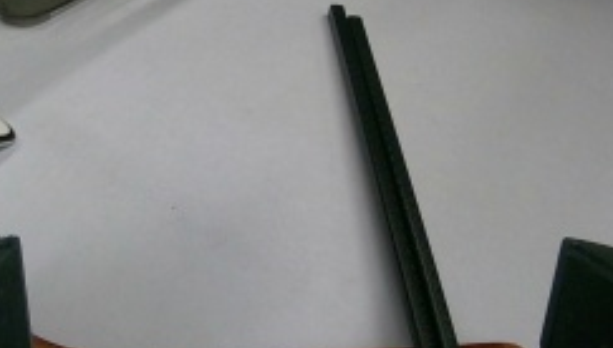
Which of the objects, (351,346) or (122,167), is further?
(122,167)

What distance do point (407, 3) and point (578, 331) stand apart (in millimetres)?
217

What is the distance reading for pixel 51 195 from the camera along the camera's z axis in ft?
0.502

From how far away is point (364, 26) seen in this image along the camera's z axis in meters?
0.252

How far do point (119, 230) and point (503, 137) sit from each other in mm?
145

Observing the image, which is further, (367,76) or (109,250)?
(367,76)

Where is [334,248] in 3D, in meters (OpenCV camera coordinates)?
(0.008, 0.022, 0.163)

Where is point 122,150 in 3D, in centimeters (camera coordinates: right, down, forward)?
(-5.9, -0.8, 17.1)

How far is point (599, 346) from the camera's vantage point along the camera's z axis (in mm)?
78

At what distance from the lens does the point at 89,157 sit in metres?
0.166

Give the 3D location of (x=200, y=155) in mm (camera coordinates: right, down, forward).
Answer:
(-35, -6, 177)

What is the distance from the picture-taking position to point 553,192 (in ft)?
0.661

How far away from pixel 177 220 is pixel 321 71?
94 mm

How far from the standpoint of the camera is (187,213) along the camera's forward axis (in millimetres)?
160

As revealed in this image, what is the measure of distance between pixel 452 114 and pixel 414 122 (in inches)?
0.70

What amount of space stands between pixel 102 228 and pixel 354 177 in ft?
0.272

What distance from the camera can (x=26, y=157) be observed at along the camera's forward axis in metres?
0.161

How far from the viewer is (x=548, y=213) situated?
0.194 m

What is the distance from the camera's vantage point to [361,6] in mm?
262

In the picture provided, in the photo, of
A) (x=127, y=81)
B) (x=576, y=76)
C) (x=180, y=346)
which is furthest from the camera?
(x=576, y=76)

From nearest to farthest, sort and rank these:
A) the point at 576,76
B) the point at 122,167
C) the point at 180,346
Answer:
1. the point at 180,346
2. the point at 122,167
3. the point at 576,76

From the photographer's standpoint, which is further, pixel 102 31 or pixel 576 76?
pixel 576 76

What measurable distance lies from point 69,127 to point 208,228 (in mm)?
60
